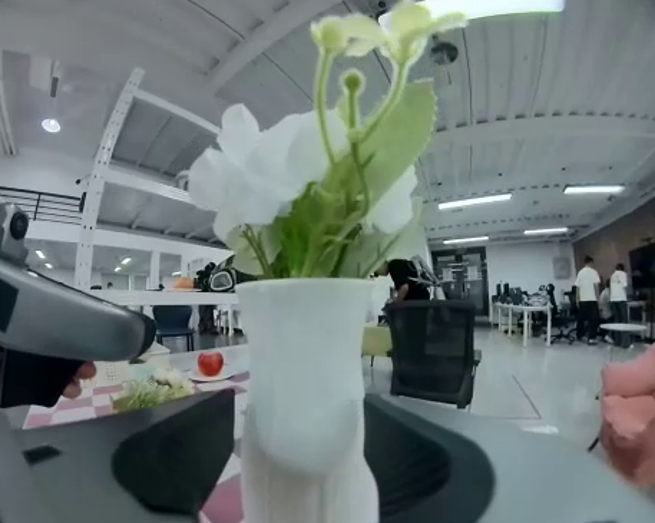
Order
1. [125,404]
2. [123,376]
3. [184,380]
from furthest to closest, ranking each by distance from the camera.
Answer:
[123,376], [184,380], [125,404]

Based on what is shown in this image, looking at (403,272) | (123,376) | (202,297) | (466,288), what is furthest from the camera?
(466,288)

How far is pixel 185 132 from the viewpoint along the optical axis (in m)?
0.89

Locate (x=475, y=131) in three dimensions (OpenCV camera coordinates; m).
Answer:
(1.685, -1.505, 2.119)

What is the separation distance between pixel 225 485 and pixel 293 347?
10.06 inches

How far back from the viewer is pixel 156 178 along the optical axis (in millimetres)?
1136

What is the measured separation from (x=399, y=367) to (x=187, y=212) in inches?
56.31

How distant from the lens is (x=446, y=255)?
16.707ft

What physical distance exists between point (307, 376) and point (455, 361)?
125.2 centimetres

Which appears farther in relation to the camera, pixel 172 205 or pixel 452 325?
pixel 452 325

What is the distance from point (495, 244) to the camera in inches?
189.77

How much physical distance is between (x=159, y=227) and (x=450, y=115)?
277.7 cm

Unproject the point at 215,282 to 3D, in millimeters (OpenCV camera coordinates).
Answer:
(-641, 114, 1140)

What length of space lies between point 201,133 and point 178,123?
12.8cm

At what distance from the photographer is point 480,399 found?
1632 mm

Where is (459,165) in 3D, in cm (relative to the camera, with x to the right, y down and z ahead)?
(193.4, -143.1, 291.2)

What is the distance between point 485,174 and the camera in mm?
3050

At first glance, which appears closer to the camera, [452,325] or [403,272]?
[452,325]

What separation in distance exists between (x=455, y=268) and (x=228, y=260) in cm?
534.0

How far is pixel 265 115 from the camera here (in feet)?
6.63

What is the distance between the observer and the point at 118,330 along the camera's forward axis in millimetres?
69

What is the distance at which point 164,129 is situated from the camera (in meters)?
0.83
